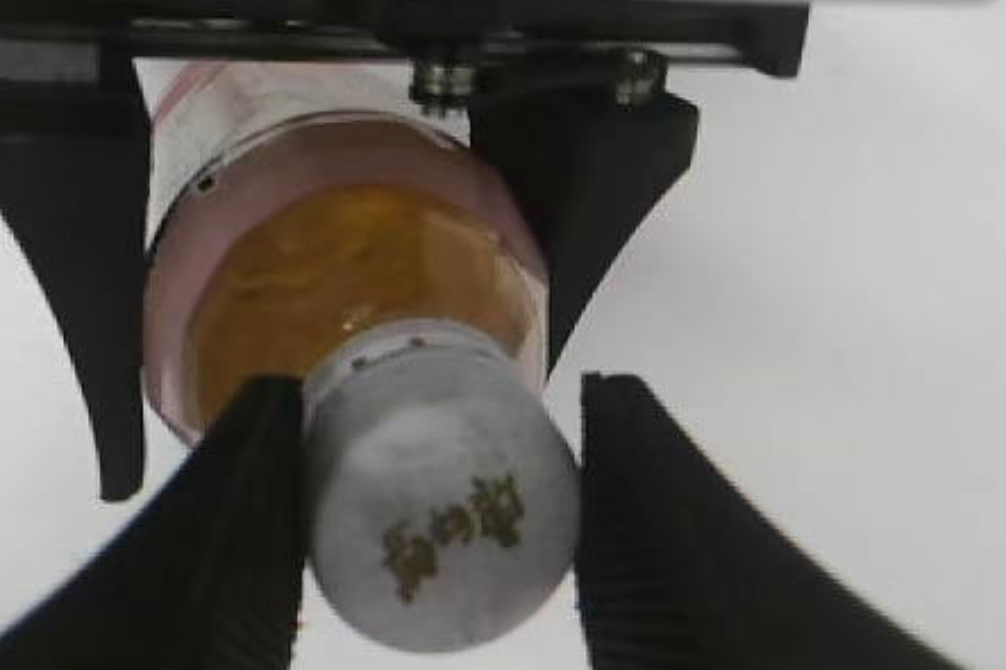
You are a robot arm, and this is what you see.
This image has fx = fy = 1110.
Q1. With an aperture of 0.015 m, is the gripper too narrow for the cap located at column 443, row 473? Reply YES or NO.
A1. YES

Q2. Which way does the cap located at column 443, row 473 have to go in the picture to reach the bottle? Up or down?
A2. Up

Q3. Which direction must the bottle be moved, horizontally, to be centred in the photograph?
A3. Right

